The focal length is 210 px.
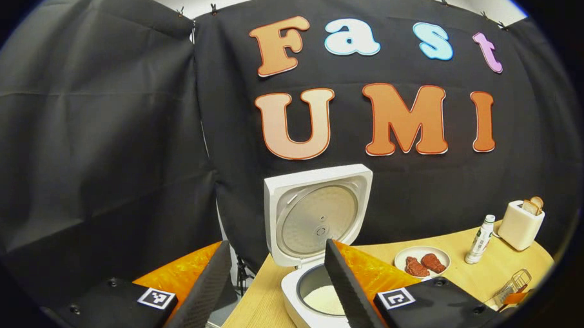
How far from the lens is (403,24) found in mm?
604

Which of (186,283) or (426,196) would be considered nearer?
(186,283)

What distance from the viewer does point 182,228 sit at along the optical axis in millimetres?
694

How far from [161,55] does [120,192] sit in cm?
66.4

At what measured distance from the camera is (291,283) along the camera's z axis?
0.36 meters

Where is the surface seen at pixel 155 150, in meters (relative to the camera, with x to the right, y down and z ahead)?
(-0.483, -0.052, 0.611)

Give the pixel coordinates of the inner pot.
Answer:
(323,298)

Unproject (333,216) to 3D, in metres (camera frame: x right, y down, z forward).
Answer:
(0.082, 0.116, 0.385)

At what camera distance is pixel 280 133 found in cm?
81.6

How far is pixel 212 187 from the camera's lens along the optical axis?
91.0 centimetres

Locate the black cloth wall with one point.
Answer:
[89,138]

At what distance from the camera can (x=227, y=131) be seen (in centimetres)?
87.2

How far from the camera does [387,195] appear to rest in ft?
2.47

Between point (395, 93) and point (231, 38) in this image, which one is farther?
point (231, 38)

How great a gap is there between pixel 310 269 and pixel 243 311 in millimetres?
243

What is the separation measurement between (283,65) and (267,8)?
409mm

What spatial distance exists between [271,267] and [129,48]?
104.9 centimetres

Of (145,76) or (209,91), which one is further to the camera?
(209,91)

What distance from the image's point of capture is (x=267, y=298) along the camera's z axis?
0.45 metres
